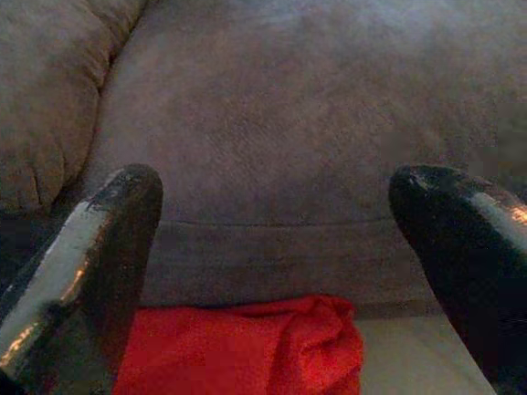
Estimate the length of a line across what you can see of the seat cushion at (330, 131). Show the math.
Actual span ≈ 34.3 cm
Edge pixels: (98, 127), (497, 134)
Span in pixels = √((497 − 98)² + (134 − 127)²) = 399 px
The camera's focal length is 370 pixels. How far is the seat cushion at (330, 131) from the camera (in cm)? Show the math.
Depth = focal length × actual span / span in pixels = 370 × 34.3 / 399 = 31.8 cm
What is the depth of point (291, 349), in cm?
33.0
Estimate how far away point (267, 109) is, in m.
0.323
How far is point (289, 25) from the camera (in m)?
0.389
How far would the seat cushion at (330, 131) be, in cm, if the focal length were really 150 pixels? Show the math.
Depth = focal length × actual span / span in pixels = 150 × 34.3 / 399 = 12.9 cm
